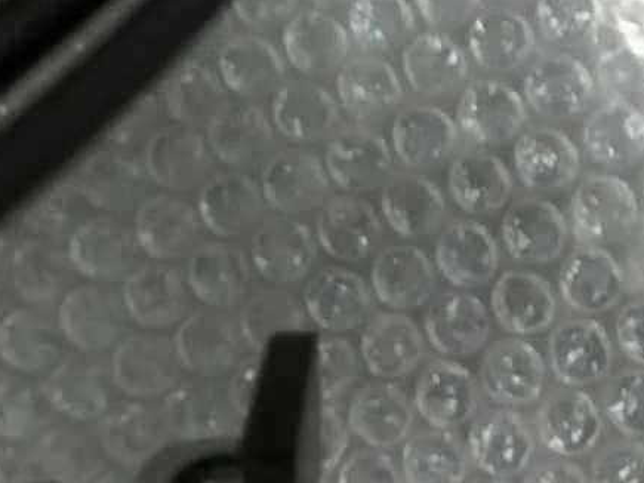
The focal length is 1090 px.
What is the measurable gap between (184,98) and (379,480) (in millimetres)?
76

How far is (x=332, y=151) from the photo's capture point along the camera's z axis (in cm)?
19.1

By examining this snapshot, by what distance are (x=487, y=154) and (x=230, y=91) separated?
47mm

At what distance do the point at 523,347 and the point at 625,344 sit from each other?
1.7cm

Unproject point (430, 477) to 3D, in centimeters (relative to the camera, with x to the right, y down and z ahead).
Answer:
(1.9, 4.1, 18.6)

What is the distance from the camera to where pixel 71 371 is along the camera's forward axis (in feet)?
0.651

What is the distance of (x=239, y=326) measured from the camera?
19.3 centimetres

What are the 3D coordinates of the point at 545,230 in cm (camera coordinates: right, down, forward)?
(3.9, -0.2, 18.4)

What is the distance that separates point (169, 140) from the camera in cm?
19.6

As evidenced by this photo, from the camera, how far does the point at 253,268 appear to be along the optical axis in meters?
0.193

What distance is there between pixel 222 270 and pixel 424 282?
36 mm

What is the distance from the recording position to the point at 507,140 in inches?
7.30

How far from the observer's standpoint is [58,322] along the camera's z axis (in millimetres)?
199

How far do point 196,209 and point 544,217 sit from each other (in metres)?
0.061

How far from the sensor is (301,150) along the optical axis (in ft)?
0.629

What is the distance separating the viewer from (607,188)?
7.18 inches

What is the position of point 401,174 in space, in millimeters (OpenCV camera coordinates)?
(14, -12, 189)

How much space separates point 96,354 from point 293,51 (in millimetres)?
65
